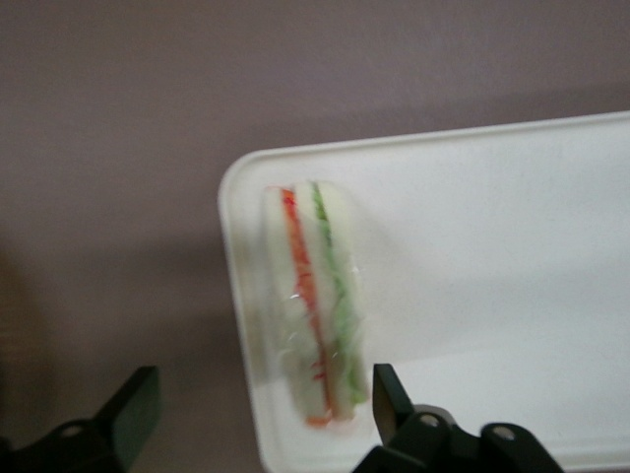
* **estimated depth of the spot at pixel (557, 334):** 28.3 cm
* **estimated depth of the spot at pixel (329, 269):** 23.2 cm
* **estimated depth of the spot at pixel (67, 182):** 27.5 cm
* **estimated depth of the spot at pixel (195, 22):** 24.9 cm
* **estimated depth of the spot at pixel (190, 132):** 26.4 cm
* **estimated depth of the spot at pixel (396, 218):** 26.9 cm
